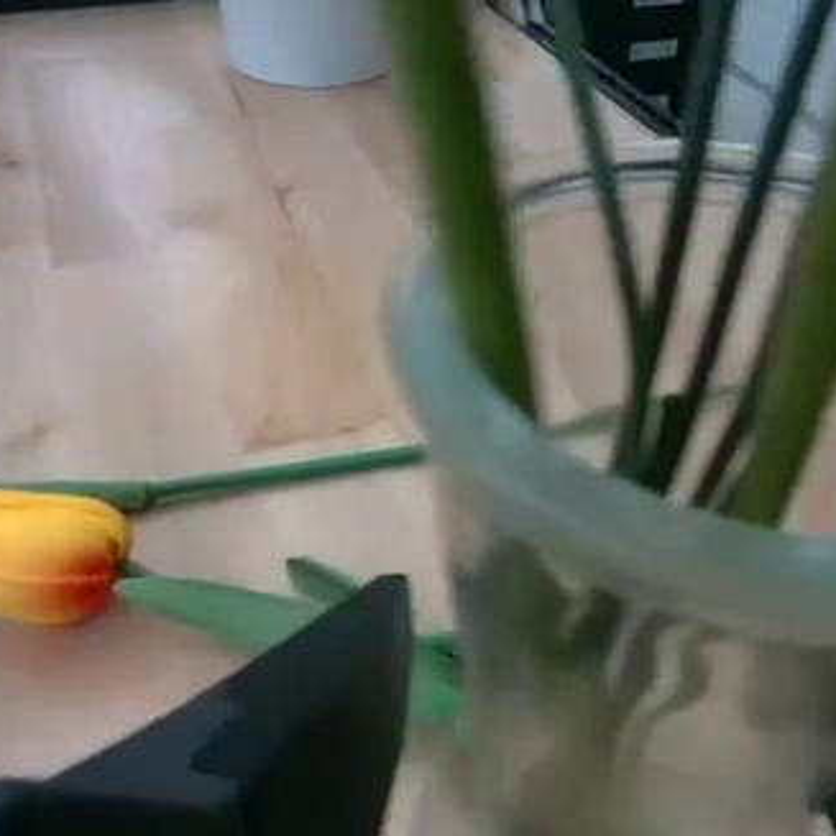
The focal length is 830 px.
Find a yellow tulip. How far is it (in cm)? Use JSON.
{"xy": [11, 553], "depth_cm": 18.1}
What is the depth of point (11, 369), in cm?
26.7
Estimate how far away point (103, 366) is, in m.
0.270
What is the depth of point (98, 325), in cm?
28.5
